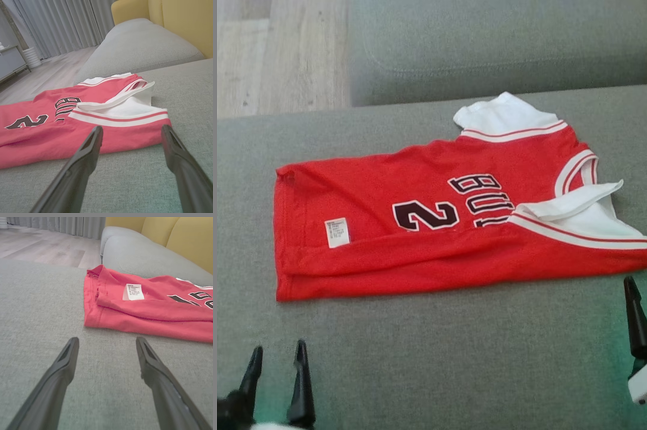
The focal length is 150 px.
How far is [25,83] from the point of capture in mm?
2386

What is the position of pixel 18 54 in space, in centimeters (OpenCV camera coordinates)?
(-149.7, -88.8, 280.4)

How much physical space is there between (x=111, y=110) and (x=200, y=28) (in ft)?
2.043

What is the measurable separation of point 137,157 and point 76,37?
12.587ft

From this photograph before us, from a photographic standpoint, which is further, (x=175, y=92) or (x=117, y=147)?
(x=175, y=92)

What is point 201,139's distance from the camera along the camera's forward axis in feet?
0.504

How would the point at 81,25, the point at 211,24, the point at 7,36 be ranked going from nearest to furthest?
the point at 211,24
the point at 7,36
the point at 81,25

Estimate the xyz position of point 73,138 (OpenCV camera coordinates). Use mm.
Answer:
(-43, 43, 203)

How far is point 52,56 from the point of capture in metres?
3.905

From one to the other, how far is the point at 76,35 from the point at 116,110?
375.6 cm

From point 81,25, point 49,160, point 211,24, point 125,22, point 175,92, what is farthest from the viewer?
point 81,25

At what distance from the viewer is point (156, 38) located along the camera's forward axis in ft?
2.376

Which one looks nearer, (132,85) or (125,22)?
(132,85)

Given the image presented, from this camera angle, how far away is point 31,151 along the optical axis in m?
0.218

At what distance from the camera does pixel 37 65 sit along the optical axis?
3.266 meters

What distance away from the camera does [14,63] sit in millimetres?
2685

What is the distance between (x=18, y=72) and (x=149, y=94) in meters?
3.460

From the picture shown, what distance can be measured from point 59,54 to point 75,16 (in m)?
0.939

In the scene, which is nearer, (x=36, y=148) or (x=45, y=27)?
(x=36, y=148)

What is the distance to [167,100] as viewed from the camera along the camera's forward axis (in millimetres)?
232

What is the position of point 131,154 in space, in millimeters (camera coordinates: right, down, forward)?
(30, 57, 170)

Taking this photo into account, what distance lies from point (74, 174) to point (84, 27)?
12.480 ft

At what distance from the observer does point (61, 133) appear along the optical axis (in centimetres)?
22.8
